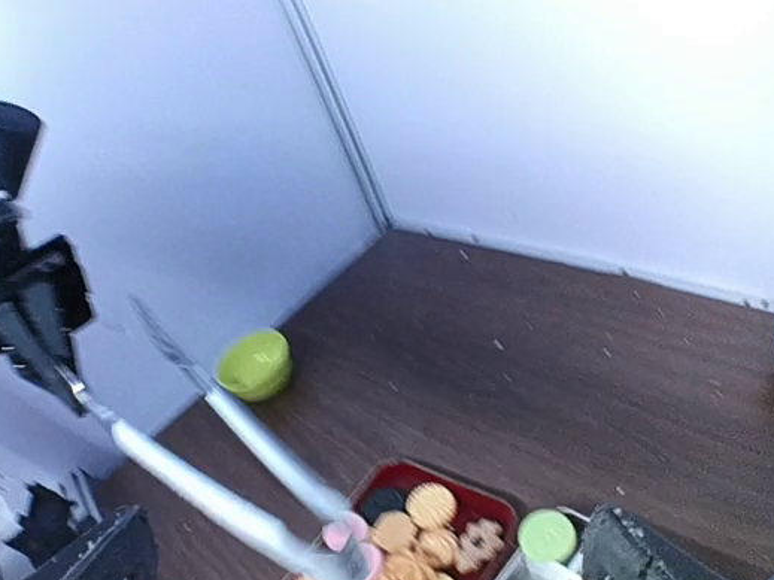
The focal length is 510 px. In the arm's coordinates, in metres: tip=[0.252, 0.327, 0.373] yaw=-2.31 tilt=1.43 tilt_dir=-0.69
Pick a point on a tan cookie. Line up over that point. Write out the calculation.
Tan cookie: pixel (433, 506)
Where the gripper would land: below the image
Gap right in the image ≈ -0.058 m
Gap up in the image ≈ 0.212 m
Image right, in the arm's axes = (cos(yaw), sin(yaw)) = (cos(-2.31), sin(-2.31)) = (-0.674, -0.739)
Image up, in the arm's axes = (-sin(yaw), cos(yaw)) = (0.739, -0.674)
Move = gap right · image right + gap up · image up = -0.058 · (-0.674, -0.739) + 0.212 · (0.739, -0.674) = (0.196, -0.100) m
New position = tip + move = (0.252, 0.327) + (0.196, -0.100) = (0.448, 0.227) m
Length of the move = √(0.196² + (-0.100)²) = 0.220 m
Lined up before moving (within 0.02 m)? 0.220 ≥ 0.02, so no
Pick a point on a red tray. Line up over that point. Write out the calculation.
Red tray: pixel (392, 474)
Where the gripper would land: below the image
Gap right in the image ≈ -0.098 m
Gap up in the image ≈ 0.264 m
Image right, in the arm's axes = (cos(yaw), sin(yaw)) = (cos(-2.31), sin(-2.31)) = (-0.674, -0.739)
Image up, in the arm's axes = (-sin(yaw), cos(yaw)) = (0.739, -0.674)
Move = gap right · image right + gap up · image up = -0.098 · (-0.674, -0.739) + 0.264 · (0.739, -0.674) = (0.261, -0.106) m
New position = tip + move = (0.252, 0.327) + (0.261, -0.106) = (0.513, 0.221) m
Length of the move = √(0.261² + (-0.106)²) = 0.282 m
Lined up before moving (within 0.02 m)? 0.282 ≥ 0.02, so no
